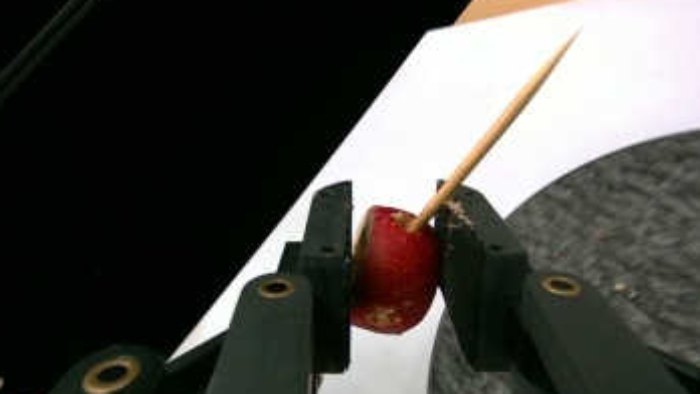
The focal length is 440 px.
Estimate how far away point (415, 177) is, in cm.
37.6
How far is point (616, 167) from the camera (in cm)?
21.4
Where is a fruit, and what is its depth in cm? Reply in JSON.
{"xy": [397, 252], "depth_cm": 9.3}
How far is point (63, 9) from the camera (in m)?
0.821
